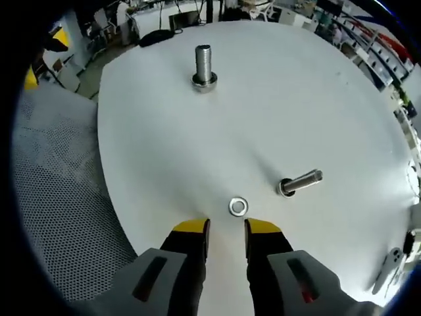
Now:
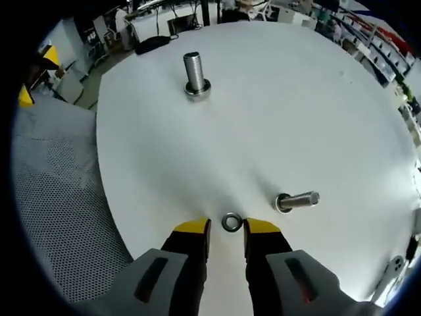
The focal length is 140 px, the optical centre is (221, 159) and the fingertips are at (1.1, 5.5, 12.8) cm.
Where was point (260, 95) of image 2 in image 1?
[262, 91]
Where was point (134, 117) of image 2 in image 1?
[139, 106]
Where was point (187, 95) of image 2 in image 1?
[194, 86]
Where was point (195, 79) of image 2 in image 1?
[203, 71]
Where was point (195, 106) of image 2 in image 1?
[201, 98]
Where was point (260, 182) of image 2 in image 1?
[264, 168]
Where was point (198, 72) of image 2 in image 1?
[208, 64]
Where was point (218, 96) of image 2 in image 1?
[224, 89]
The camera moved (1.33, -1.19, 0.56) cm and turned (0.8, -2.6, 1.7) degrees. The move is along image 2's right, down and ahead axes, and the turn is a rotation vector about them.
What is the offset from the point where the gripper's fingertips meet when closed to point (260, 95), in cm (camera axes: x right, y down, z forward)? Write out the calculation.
Match in image 1: (262, 91)
Lens distortion: too large to triangulate
Depth ≈ 18.5 cm
Right of the camera ≈ 5.7 cm
Down from the camera ≈ -9.4 cm
Offset = (right, down, depth) - fingertips = (5.7, -9.4, 18.5) - (1.1, 5.5, 12.8) = (4.6, -14.9, 5.7) cm
Would the fingertips close on that exact spot? no
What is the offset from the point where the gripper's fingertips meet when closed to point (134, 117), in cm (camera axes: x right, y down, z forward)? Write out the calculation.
Match in image 1: (139, 106)
Lens distortion: too large to triangulate
Depth ≈ 17.6 cm
Right of the camera ≈ -13.2 cm
Down from the camera ≈ -6.4 cm
Offset = (right, down, depth) - fingertips = (-13.2, -6.4, 17.6) - (1.1, 5.5, 12.8) = (-14.3, -11.9, 4.8) cm
Would the fingertips close on that exact spot? no
